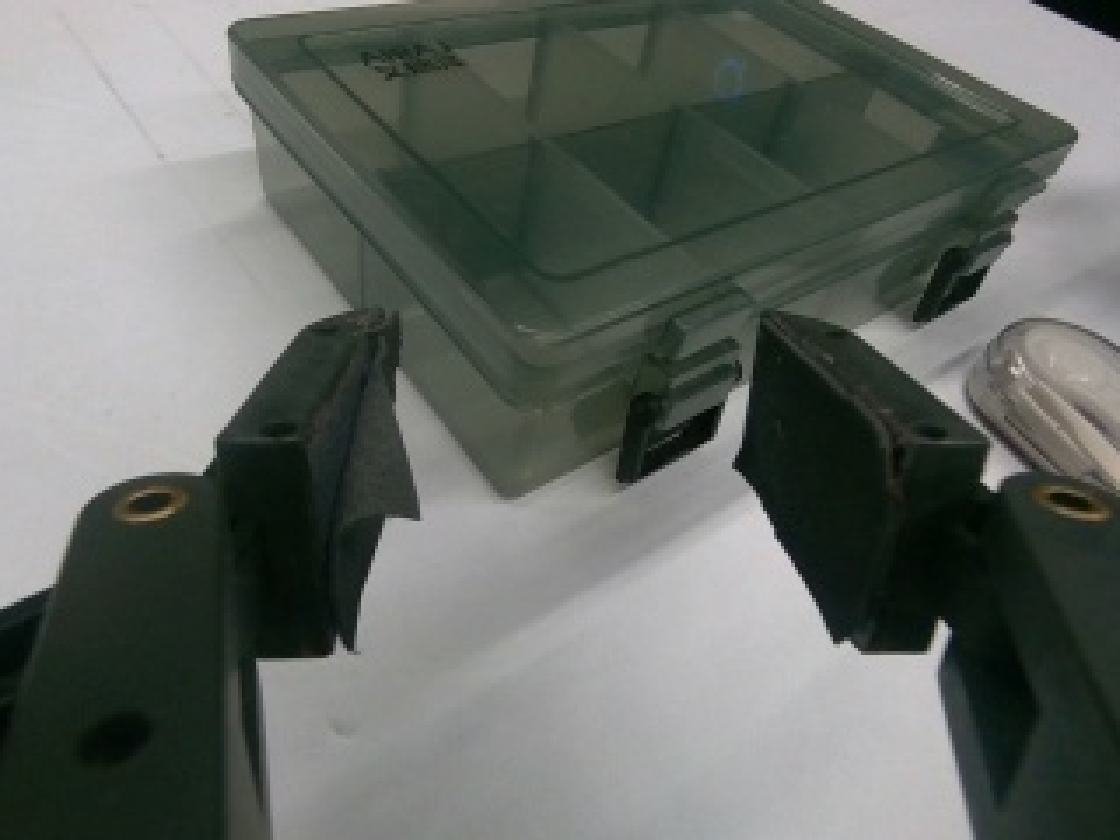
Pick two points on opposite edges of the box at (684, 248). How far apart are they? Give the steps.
Actual span ≈ 19.8 cm
Edge pixels: (302, 248), (1009, 248)
Apparent span = 1009 − 302 = 707 px
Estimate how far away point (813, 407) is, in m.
0.095
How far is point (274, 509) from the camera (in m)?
0.077
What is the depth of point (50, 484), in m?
0.148
